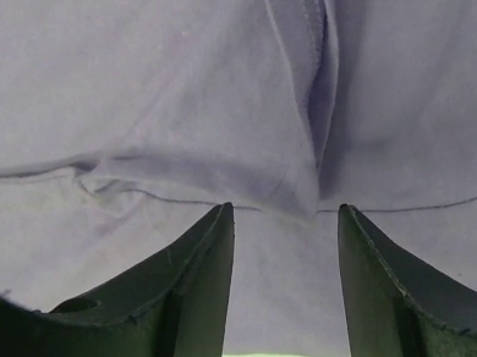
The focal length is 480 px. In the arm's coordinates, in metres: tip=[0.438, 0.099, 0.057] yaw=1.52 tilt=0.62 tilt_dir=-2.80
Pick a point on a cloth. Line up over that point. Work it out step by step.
Cloth: pixel (133, 44)
Spot straight below the gripper: (314, 173)
Error right in the image ≈ -0.073 m
Error up in the image ≈ 0.047 m
Image right, in the arm's axes = (cos(yaw), sin(yaw)) = (cos(1.52), sin(1.52)) = (0.051, 0.999)
Image up, in the arm's axes = (-sin(yaw), cos(yaw)) = (-0.999, 0.051)
Move = error right × image right + error up × image up = -0.073 × (0.051, 0.999) + 0.047 × (-0.999, 0.051) = (-0.051, -0.071) m
New position = tip + move = (0.438, 0.099) + (-0.051, -0.071) = (0.387, 0.028) m
Distance to move = √((-0.051)² + (-0.071)²) = 0.087 m
Lined up before moving (within 0.02 m)? 0.087 ≥ 0.02, so no
